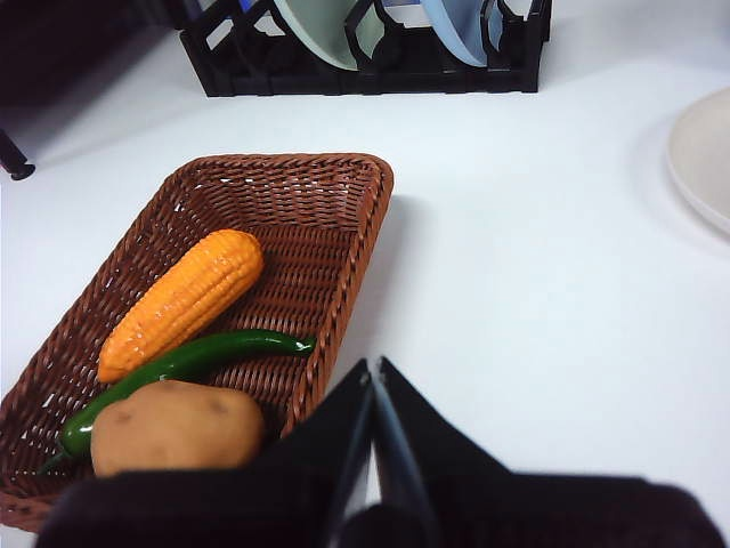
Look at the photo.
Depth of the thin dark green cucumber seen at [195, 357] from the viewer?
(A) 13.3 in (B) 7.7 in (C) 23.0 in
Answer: A
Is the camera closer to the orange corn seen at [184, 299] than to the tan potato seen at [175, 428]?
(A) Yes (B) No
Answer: B
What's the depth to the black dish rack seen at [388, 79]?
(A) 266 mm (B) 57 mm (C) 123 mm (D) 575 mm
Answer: D
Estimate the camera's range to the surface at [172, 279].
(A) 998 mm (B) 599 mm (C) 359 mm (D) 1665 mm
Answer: C
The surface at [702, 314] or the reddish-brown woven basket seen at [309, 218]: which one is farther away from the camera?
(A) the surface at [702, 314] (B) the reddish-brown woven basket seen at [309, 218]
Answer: B
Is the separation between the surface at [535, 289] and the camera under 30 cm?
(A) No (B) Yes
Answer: A
